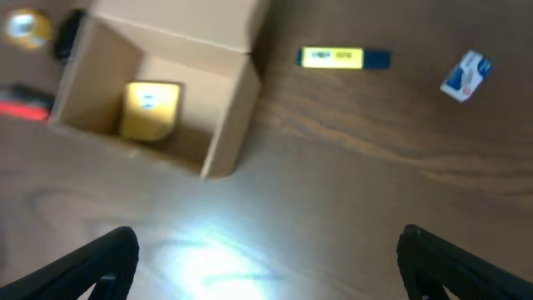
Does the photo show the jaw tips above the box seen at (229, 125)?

No.

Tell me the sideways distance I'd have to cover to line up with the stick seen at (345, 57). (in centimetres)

Right 10.2 cm.

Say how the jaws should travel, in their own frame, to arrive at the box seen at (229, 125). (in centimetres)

Left 3.9 cm, down 2.8 cm and forward 20.6 cm.

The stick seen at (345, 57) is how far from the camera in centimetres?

About 34.4 cm.

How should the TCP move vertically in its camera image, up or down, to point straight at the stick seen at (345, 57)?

Up.

